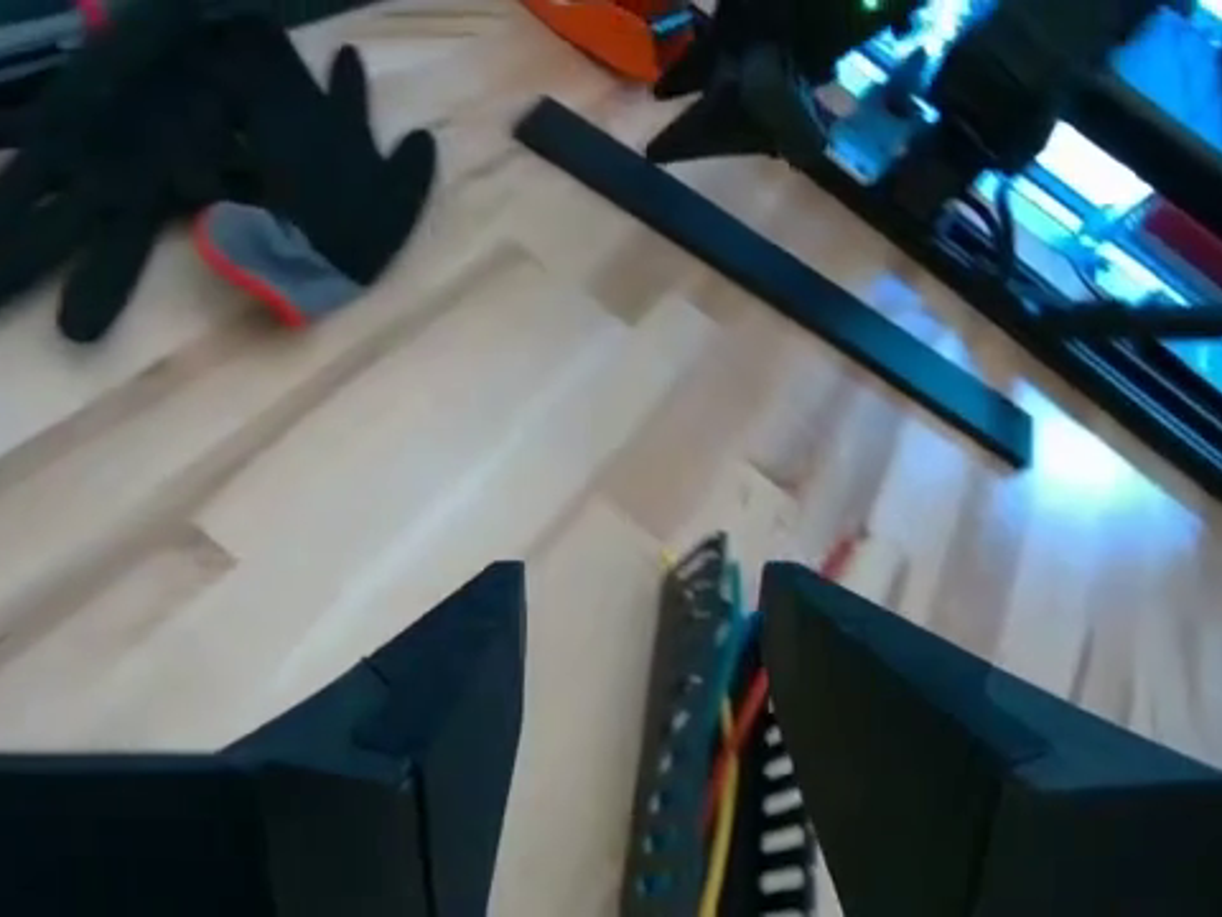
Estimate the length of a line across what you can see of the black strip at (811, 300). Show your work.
Physical size ≈ 39.0 cm
Endpoints: (527, 114), (1030, 444)
Size in pixels = √((1030 - 527)² + (444 - 114)²) = 602 px
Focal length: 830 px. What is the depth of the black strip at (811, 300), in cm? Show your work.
Distance = focal length × physical size / size in pixels = 830 × 39.0 / 602 = 53.8 cm
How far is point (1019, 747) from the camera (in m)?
0.06
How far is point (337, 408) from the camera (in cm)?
34.9
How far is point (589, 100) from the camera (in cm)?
56.5
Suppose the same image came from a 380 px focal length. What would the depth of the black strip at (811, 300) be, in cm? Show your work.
Distance = focal length × physical size / size in pixels = 380 × 39.0 / 602 = 24.6 cm
